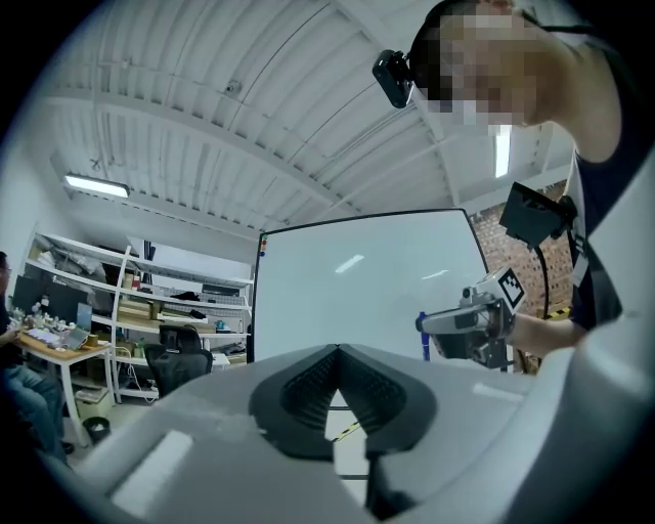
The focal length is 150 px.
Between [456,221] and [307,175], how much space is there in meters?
1.628

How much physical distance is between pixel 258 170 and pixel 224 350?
245.0cm

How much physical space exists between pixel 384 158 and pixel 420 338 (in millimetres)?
1784

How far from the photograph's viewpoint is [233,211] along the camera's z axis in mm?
2088

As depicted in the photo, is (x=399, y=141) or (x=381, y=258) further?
(x=399, y=141)

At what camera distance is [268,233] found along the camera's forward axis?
816 millimetres

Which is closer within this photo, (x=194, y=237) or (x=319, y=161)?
(x=319, y=161)

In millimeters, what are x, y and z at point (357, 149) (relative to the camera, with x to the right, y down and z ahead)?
(265, -1216, 1395)

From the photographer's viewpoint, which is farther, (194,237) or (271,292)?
(194,237)

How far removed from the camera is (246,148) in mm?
1136

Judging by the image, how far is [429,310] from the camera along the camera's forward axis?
551 millimetres

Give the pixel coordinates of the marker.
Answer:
[425,346]

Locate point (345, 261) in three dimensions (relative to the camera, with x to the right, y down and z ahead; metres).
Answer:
(0.058, -0.016, 0.685)

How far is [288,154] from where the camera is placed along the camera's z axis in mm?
1398

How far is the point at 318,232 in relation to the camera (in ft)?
2.482

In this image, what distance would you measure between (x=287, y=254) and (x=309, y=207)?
167.1 cm

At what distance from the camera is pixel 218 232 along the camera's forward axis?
8.072 ft

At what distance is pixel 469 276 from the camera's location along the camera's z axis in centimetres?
55.1
